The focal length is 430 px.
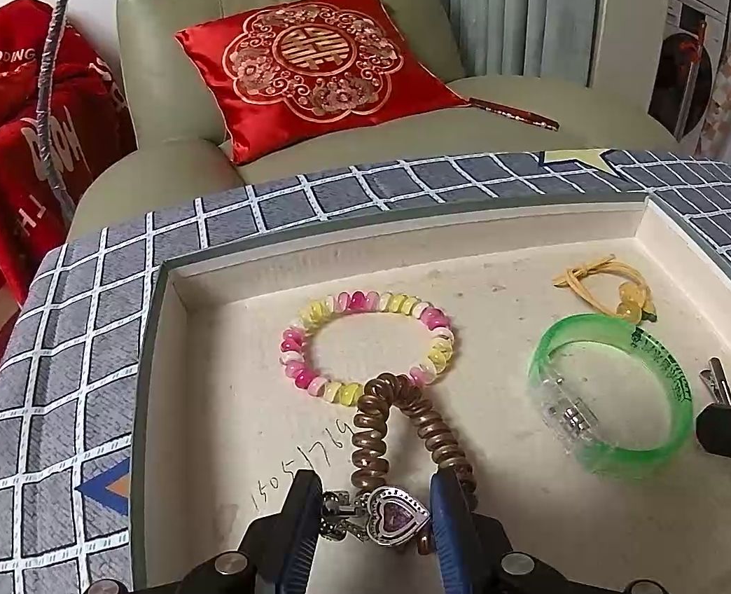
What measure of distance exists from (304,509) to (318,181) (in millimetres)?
259

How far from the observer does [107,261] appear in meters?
0.26

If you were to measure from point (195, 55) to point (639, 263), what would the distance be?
0.79 m

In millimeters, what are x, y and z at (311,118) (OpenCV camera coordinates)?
(-84, -284, 640)

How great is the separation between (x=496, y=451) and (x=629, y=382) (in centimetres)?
7.4

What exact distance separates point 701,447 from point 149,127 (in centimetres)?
97.1

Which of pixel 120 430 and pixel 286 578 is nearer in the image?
pixel 286 578

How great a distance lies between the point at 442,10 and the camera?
92.0cm

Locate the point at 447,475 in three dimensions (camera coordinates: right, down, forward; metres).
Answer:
(0.022, 0.047, 0.107)

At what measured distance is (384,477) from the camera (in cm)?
13.9

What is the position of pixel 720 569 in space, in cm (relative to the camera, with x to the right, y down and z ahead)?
(13.5, 9.5, 9.6)

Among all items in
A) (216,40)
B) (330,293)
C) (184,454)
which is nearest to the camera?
(184,454)

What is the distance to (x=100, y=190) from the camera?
483mm

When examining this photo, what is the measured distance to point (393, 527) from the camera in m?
0.12

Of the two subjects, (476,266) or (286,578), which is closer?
(286,578)

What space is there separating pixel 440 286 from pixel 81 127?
1041 mm

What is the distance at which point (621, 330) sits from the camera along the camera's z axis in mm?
173

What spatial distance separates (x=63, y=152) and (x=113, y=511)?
89.9 centimetres

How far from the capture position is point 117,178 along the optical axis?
0.51 metres

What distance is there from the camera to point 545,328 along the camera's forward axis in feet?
0.62

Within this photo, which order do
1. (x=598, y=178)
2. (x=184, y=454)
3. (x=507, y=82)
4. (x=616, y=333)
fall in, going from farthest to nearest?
(x=507, y=82)
(x=598, y=178)
(x=616, y=333)
(x=184, y=454)

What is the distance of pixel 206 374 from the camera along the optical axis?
17.8cm

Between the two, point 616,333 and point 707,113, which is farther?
point 707,113
